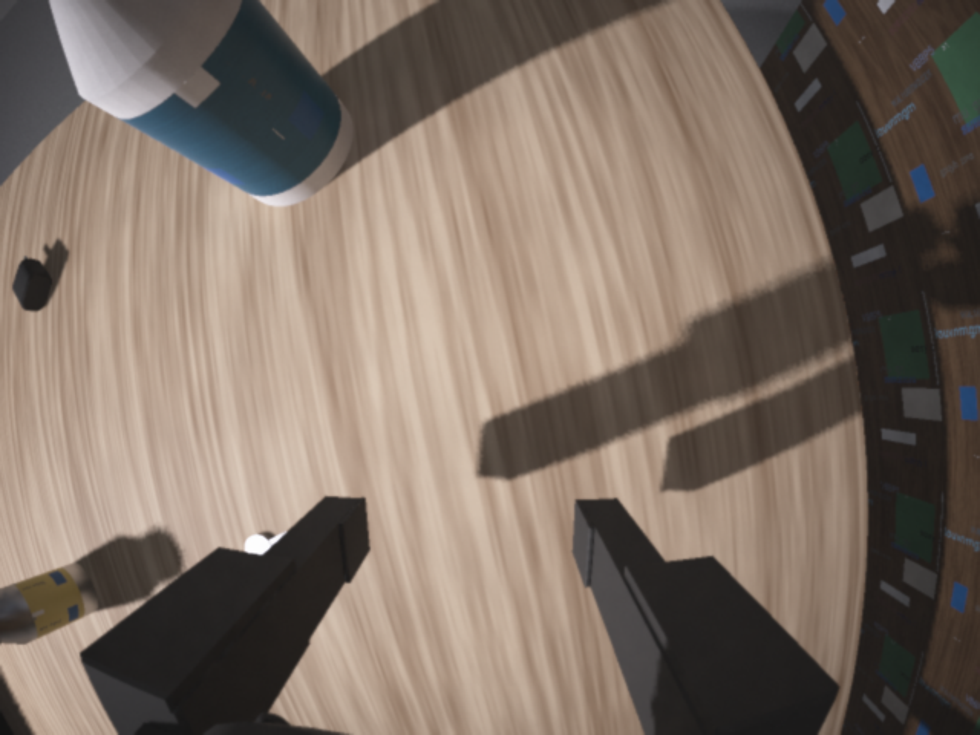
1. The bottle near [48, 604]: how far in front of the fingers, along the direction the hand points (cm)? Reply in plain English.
Roughly 0.9 cm.
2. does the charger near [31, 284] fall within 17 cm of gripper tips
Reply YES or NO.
NO
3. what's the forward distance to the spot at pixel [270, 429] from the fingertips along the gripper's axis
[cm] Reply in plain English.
Close to 4.5 cm.
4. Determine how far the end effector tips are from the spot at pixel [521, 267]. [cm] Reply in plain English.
Something like 10.8 cm.
